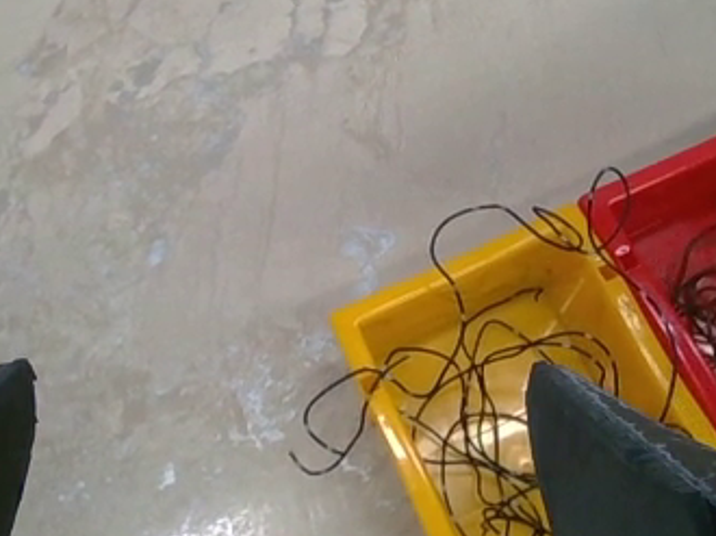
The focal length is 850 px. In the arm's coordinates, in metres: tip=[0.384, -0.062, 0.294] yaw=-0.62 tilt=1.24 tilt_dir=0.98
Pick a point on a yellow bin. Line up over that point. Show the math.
Yellow bin: at (550, 289)
Where the gripper would land: (360, 514)
Gap right in the picture ≈ 0.095 m
Gap up in the picture ≈ 0.101 m
Picture right, in the arm's axes = (cos(yaw), sin(yaw)) = (cos(-0.62), sin(-0.62)) = (0.814, -0.581)
Picture up, in the arm's axes = (-sin(yaw), cos(yaw)) = (0.581, 0.814)
Move = gap right * picture right + gap up * picture up = 0.095 * (0.814, -0.581) + 0.101 * (0.581, 0.814) = (0.136, 0.027) m
Goal = tip + move = (0.384, -0.062) + (0.136, 0.027) = (0.520, -0.035) m
Length of the move = sqrt(0.136^2 + 0.027^2) = 0.139 m
Lined up already (within 0.02 m)? 0.139 >= 0.02, so no
